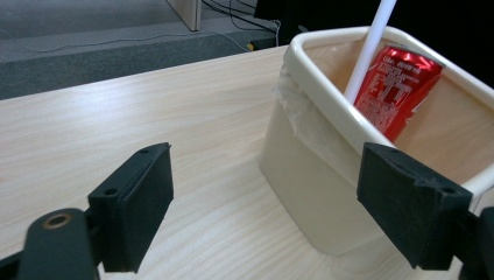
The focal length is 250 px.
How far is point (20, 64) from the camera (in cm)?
120.9
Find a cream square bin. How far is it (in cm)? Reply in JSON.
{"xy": [318, 134], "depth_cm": 18.2}
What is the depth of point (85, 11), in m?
1.598
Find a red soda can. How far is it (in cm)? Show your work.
Position in the image: (403, 72)
Opposite edges: (369, 69), (420, 104)
Span in pixels = sqrt((420 - 369)^2 + (104 - 69)^2) = 62 px
Physical span ≈ 5.4 cm
Depth = focal length * physical span / span in pixels = 250 * 5.4 / 62 = 21.8 cm
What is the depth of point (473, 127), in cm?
22.9
